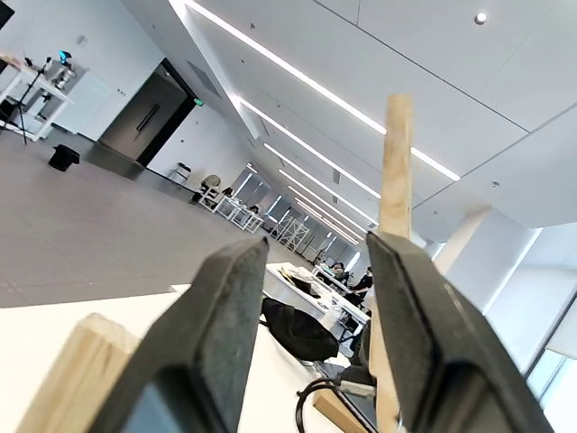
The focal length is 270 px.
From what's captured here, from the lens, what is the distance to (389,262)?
0.073 m

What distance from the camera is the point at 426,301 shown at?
0.060 m

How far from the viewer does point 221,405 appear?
0.061 meters

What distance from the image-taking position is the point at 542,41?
144.2 centimetres

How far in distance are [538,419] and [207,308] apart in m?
0.063

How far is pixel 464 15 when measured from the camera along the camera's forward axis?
1581 millimetres

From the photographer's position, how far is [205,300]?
62mm

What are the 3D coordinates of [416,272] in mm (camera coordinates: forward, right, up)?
(66, 28, -10)

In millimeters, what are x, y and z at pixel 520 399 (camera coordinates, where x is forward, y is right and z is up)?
(45, 37, -28)

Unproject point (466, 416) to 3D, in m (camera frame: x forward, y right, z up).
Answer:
(0.053, 0.032, -0.036)

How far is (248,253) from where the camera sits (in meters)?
0.078

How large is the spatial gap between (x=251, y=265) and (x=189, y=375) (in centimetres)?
3.4

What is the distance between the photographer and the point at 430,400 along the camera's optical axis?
56 mm

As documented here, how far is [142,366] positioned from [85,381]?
0.151 m

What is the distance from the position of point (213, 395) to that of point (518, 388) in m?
0.058

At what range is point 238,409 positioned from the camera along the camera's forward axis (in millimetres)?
72
